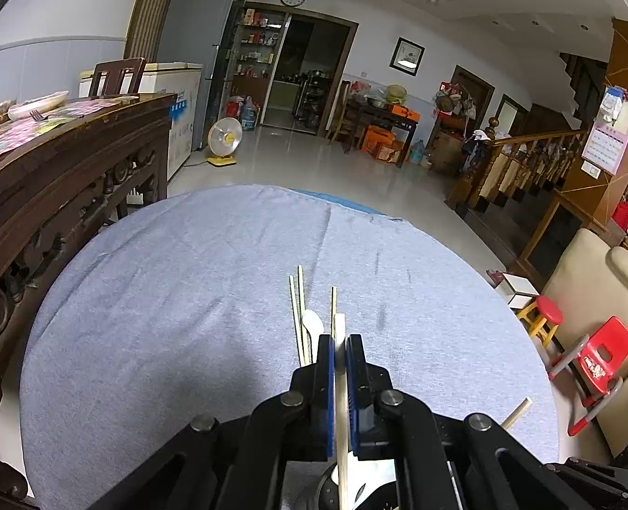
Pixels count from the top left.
Could you check which is nearer to the camera, the small stool located at x=544, y=318 or the spot at pixel x=226, y=205? the spot at pixel x=226, y=205
Depth ordering question: the spot at pixel x=514, y=280 in front of the spot at pixel x=362, y=131 relative to the camera? Yes or no? yes
please estimate depth for the spot at pixel x=427, y=423
Use centimetres. Write numbers in words. six centimetres
